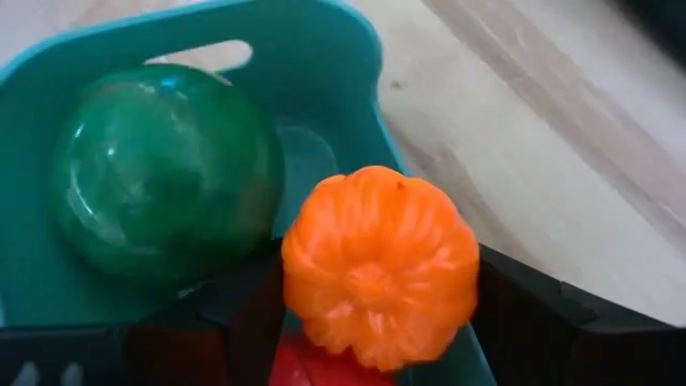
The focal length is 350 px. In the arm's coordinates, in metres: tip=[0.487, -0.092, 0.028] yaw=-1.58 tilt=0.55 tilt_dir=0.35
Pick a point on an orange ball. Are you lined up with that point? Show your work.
Orange ball: pixel (381, 263)
Going straight down, the gripper lands at: (377, 256)
Offset right in the picture ≈ 0.005 m
Offset up in the picture ≈ -0.002 m
Picture right, in the arm's axes = (cos(yaw), sin(yaw)) = (cos(-1.58), sin(-1.58)) = (-0.009, -1.000)
Picture up, in the arm's axes = (-sin(yaw), cos(yaw)) = (1.000, -0.009)
Move = offset right × picture right + offset up × picture up = 0.005 × (-0.009, -1.000) + (-0.002) × (1.000, -0.009) = (-0.002, -0.005) m
New position = tip + move = (0.487, -0.092) + (-0.002, -0.005) = (0.485, -0.097) m
Distance to move = √((-0.002)² + (-0.005)²) = 0.005 m
Lined up (within 0.02 m)? 0.005 < 0.02, so yes
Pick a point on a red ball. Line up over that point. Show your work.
Red ball: pixel (323, 368)
Going straight down, the gripper lands at: (377, 256)
Offset right in the picture ≈ -0.012 m
Offset up in the picture ≈ -0.029 m
Picture right, in the arm's axes = (cos(yaw), sin(yaw)) = (cos(-1.58), sin(-1.58)) = (-0.009, -1.000)
Picture up, in the arm's axes = (-sin(yaw), cos(yaw)) = (1.000, -0.009)
Move = offset right × picture right + offset up × picture up = -0.012 × (-0.009, -1.000) + (-0.029) × (1.000, -0.009) = (-0.029, 0.012) m
New position = tip + move = (0.487, -0.092) + (-0.029, 0.012) = (0.458, -0.080) m
Distance to move = √((-0.029)² + 0.012²) = 0.031 m
Already lined up (within 0.02 m)? 0.031 ≥ 0.02, so no
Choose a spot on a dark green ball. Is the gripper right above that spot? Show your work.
Dark green ball: pixel (162, 173)
Going straight down, the gripper lands at: (377, 256)
Offset right in the picture ≈ -0.046 m
Offset up in the picture ≈ 0.020 m
Picture right, in the arm's axes = (cos(yaw), sin(yaw)) = (cos(-1.58), sin(-1.58)) = (-0.009, -1.000)
Picture up, in the arm's axes = (-sin(yaw), cos(yaw)) = (1.000, -0.009)
Move = offset right × picture right + offset up × picture up = -0.046 × (-0.009, -1.000) + 0.020 × (1.000, -0.009) = (0.020, 0.046) m
New position = tip + move = (0.487, -0.092) + (0.020, 0.046) = (0.507, -0.046) m
Distance to move = √(0.020² + 0.046²) = 0.050 m
Lined up (within 0.02 m)? 0.050 ≥ 0.02, so no
